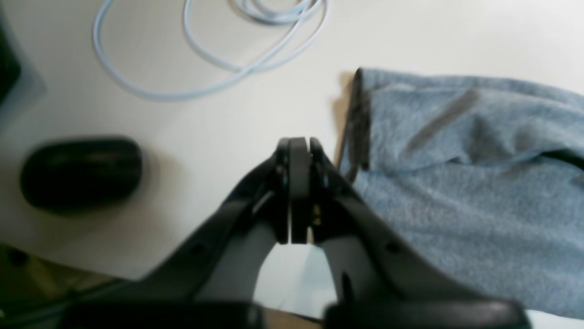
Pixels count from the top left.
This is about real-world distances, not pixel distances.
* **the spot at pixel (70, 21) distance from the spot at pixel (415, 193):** 42.6 centimetres
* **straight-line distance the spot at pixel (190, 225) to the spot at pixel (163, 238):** 2.7 centimetres
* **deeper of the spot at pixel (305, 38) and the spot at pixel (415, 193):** The spot at pixel (305, 38)
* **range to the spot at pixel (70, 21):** 28.7 centimetres
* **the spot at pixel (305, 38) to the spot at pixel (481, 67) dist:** 17.7 centimetres
